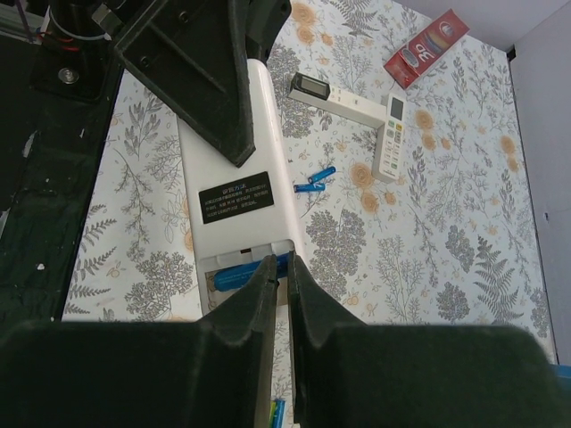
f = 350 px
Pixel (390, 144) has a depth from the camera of 20.5 inches.
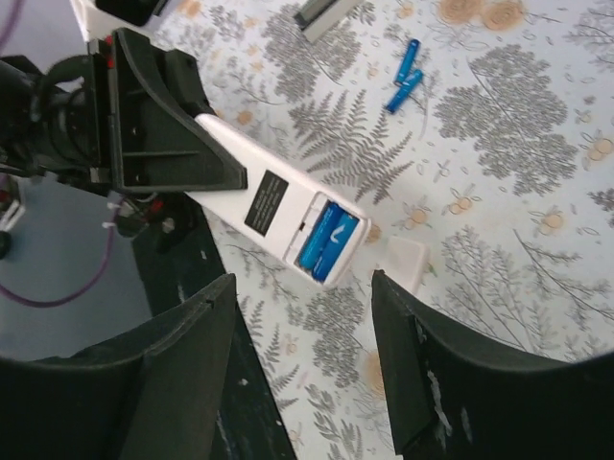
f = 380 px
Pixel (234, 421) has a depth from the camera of 14.1 inches.
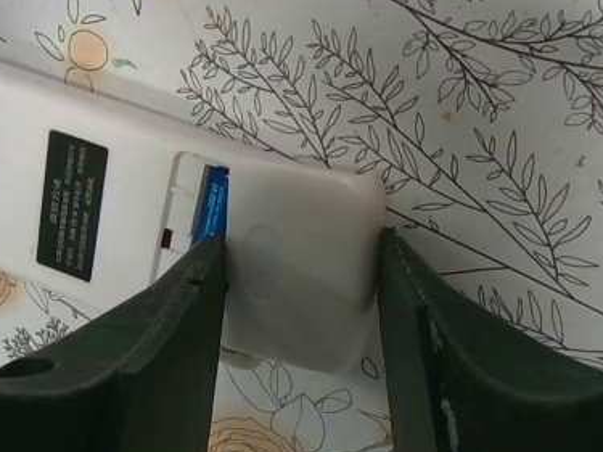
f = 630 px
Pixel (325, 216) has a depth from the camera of 5.6 inches.
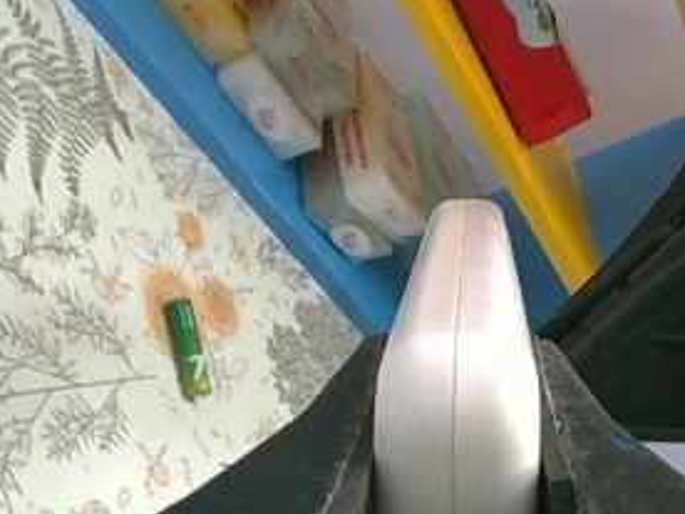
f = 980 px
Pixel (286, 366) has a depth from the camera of 20.4 inches.
